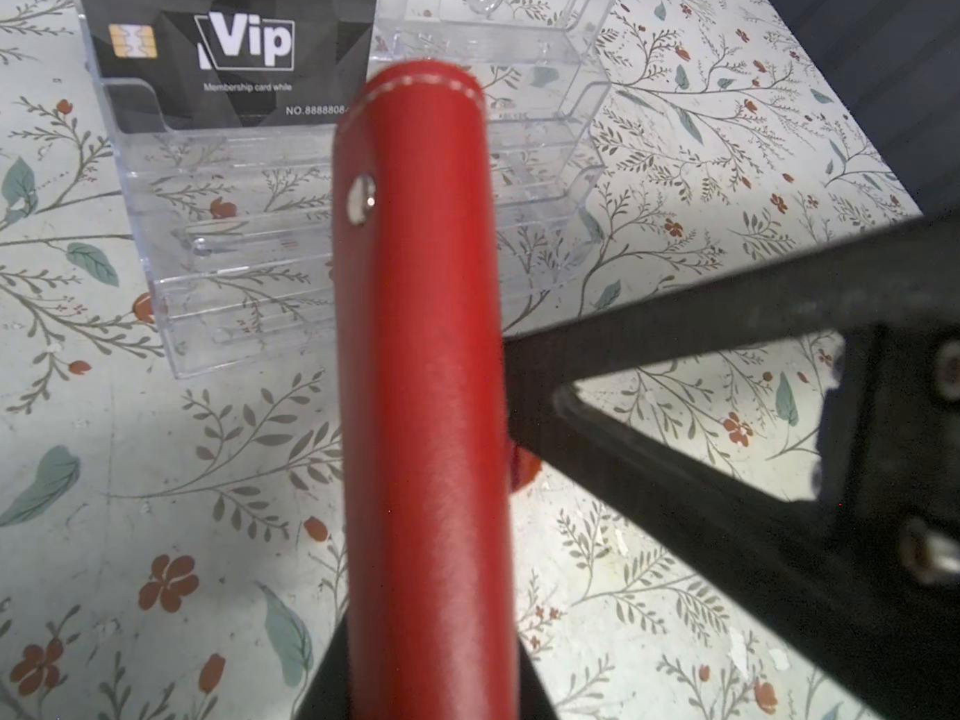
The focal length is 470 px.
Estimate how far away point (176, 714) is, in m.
0.14
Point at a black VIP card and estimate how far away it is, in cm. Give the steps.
Pixel: (230, 23)
Edge pixels: (89, 29), (371, 29)
Size in pixels = 371 - 89 = 282 px
True size ≈ 8.4 cm
Depth = focal length × true size / size in pixels = 470 × 8.4 / 282 = 14.0 cm
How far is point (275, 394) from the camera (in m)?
0.18
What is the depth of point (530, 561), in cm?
19.2
